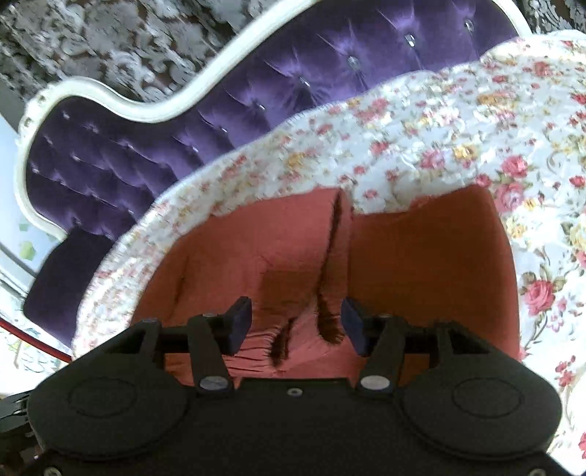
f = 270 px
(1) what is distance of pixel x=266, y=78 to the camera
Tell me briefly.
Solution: Around 16.0 inches.
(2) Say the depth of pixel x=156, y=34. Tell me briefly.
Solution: About 17.6 inches.
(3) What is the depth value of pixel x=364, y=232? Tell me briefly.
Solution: About 7.0 inches.
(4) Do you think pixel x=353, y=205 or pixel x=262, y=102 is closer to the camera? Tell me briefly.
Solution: It looks like pixel x=353, y=205 is nearer.
